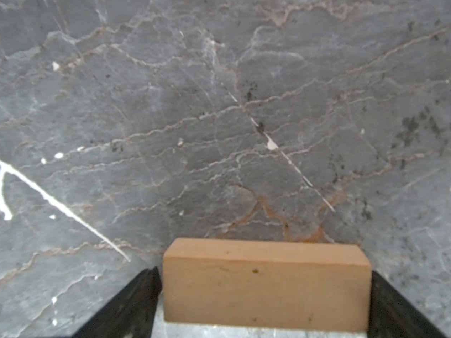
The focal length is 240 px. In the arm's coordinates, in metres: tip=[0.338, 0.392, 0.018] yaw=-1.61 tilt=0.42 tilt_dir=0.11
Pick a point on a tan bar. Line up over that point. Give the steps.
Tan bar: pixel (299, 285)
Spot straight below the gripper: (257, 281)
Error right in the picture ≈ 0.015 m
Error up in the picture ≈ 0.005 m
Picture right, in the arm's axes = (cos(yaw), sin(yaw)) = (cos(-1.61), sin(-1.61)) = (-0.039, -0.999)
Picture up, in the arm's axes = (-sin(yaw), cos(yaw)) = (0.999, -0.039)
Move = error right × picture right + error up × picture up = 0.015 × (-0.039, -0.999) + 0.005 × (0.999, -0.039) = (0.004, -0.015) m
Target = tip + move = (0.338, 0.392) + (0.004, -0.015) = (0.342, 0.377) m
Length of the move = √(0.004² + (-0.015)²) = 0.016 m
Lined up before moving (within 0.02 m)? 0.016 < 0.02, so yes
